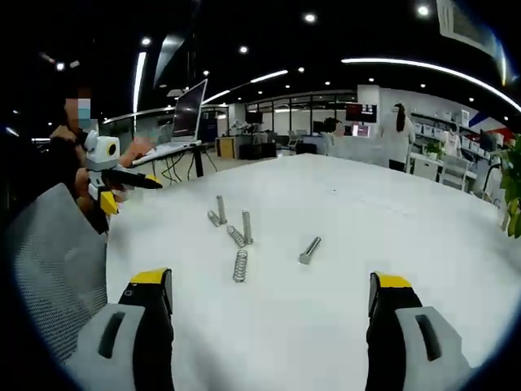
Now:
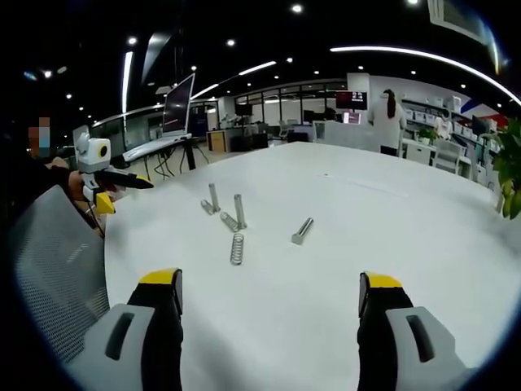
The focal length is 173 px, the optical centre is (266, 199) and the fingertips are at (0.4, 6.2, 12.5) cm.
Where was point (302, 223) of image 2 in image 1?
[310, 243]
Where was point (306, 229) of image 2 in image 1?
[313, 248]
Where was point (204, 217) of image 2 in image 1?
[210, 228]
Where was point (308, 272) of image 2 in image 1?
[313, 293]
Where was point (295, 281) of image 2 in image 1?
[300, 302]
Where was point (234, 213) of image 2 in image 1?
[241, 227]
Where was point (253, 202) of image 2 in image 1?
[260, 214]
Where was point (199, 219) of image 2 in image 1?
[205, 230]
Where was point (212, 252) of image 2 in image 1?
[216, 267]
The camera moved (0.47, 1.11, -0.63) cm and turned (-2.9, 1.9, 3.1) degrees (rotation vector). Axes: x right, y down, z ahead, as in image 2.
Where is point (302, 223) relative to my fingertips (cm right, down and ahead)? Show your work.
In image 1: (310, 243)
Lens distortion: small
With the camera's turn undone = (310, 243) rotated by (2.9, -1.9, -3.1) degrees = (306, 231)
Parallax in y = 231 - 223 = 8 px, too small to triangulate
Depth ≈ 28.8 cm
Right of the camera ≈ 6.1 cm
Down from the camera ≈ 4.2 cm
Offset = (right, down, depth) - fingertips = (6.1, 4.2, 28.8) - (0.4, 6.2, 12.5) = (5.7, -2.0, 16.3) cm
Is that point where the fingertips would close? no
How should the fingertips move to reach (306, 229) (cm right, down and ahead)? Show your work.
In image 1: (313, 248)
Lens distortion: small
With the camera's turn undone = (313, 248) rotated by (2.9, -1.9, -3.1) degrees = (309, 236)
Parallax in y = 236 - 229 = 7 px, too small to triangulate
Depth ≈ 26.1 cm
Right of the camera ≈ 6.2 cm
Down from the camera ≈ 4.7 cm
Offset = (right, down, depth) - fingertips = (6.2, 4.7, 26.1) - (0.4, 6.2, 12.5) = (5.8, -1.5, 13.6) cm
Is that point where the fingertips would close? no
